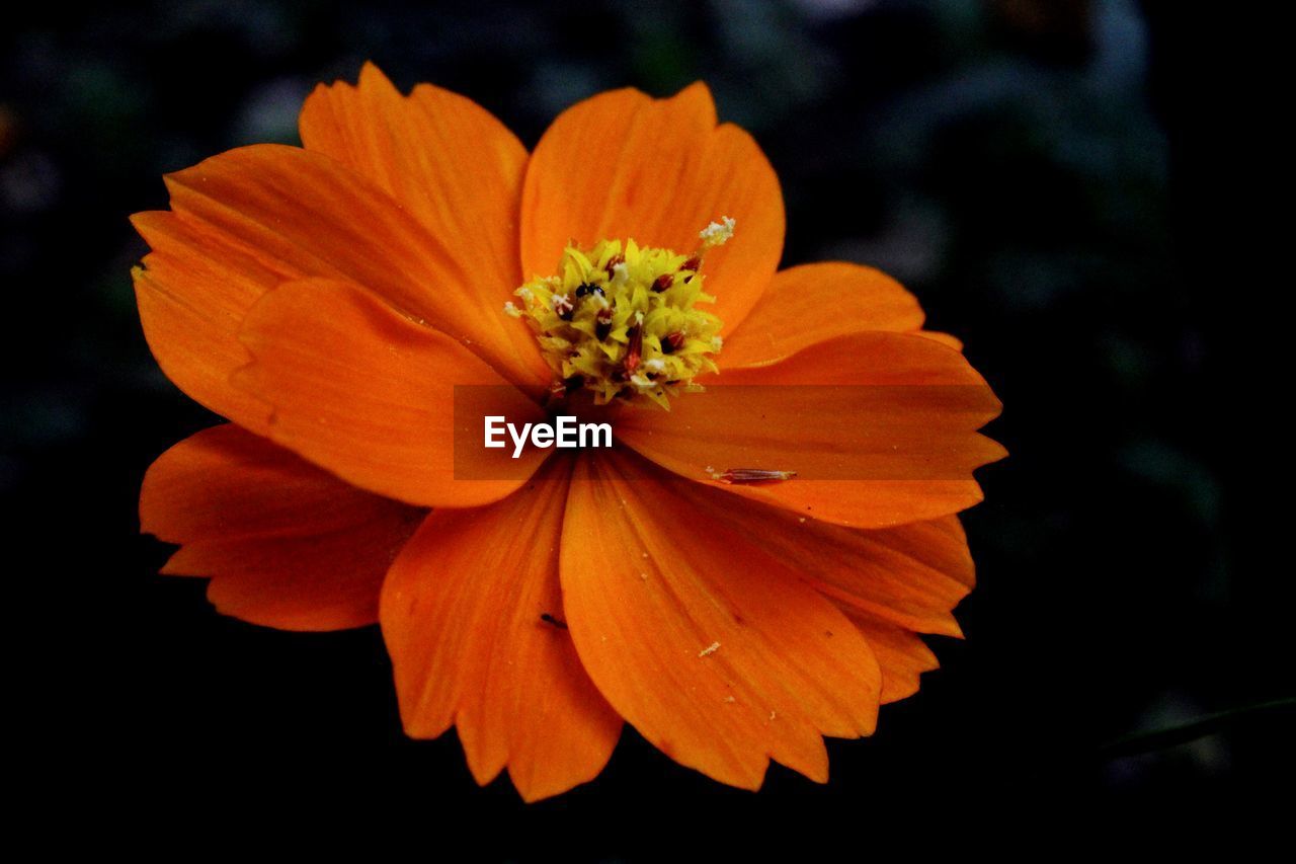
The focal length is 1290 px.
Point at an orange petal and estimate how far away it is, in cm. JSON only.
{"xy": [837, 429], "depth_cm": 8.6}
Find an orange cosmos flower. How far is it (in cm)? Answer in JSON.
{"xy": [561, 546], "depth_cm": 8.0}
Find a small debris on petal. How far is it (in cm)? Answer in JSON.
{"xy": [749, 475], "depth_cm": 8.4}
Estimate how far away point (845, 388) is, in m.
0.09
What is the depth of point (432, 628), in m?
0.07
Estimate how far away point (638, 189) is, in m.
0.09
